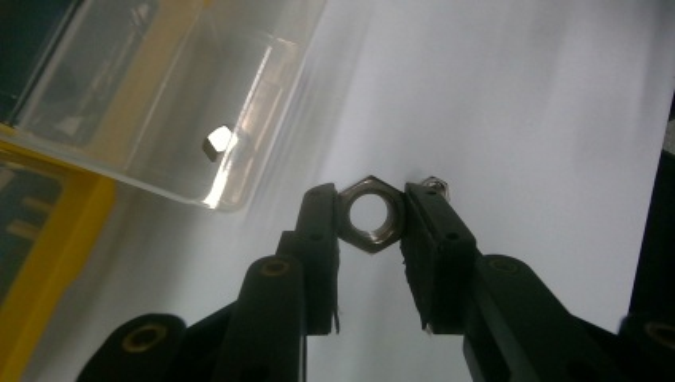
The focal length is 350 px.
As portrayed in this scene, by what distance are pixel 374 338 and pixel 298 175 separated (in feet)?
0.377

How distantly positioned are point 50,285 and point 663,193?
1.342ft

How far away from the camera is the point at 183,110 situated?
0.728 feet

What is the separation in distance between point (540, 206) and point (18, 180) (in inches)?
12.66

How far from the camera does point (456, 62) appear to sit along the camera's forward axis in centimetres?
25.2

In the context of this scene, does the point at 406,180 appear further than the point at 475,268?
Yes

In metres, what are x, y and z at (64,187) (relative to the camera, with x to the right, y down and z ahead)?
(-0.147, -0.002, 0.185)

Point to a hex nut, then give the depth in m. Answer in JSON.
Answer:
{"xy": [370, 214], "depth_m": 0.227}

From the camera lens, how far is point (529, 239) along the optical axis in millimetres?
240

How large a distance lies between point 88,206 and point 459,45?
26.4 centimetres

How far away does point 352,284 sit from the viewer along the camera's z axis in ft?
0.725

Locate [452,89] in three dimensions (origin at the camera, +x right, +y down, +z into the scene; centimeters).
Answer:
(8.5, -7.3, 24.9)

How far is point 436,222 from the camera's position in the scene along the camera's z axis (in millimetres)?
73

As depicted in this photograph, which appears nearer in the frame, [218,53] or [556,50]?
[218,53]

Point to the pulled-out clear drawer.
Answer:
[159,102]

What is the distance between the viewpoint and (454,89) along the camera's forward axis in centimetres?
24.9

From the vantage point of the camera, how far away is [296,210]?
0.223 meters

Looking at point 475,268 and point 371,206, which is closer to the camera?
point 475,268

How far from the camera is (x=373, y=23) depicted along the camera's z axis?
24.8 cm
